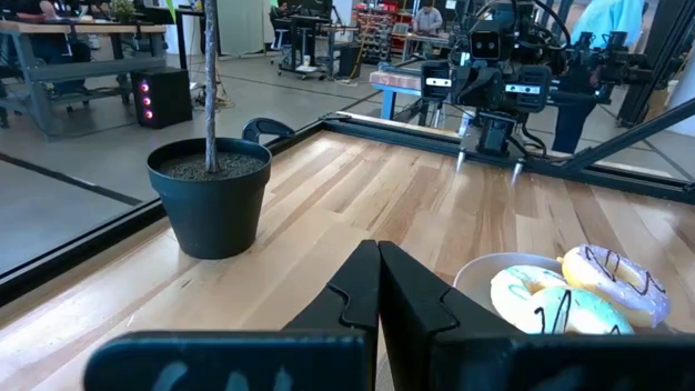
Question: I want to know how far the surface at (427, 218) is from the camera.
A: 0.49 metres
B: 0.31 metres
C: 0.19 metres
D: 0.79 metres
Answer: A

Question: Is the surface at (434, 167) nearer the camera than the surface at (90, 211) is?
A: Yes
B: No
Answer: A

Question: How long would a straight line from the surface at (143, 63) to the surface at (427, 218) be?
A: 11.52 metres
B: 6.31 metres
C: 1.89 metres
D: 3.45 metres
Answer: D

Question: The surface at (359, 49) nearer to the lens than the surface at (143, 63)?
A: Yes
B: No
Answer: B

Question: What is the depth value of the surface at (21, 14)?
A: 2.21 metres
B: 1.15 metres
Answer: A

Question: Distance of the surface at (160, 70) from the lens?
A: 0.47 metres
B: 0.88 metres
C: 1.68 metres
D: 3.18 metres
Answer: D

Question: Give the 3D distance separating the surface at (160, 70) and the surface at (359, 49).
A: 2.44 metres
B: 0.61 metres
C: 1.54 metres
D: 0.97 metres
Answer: A

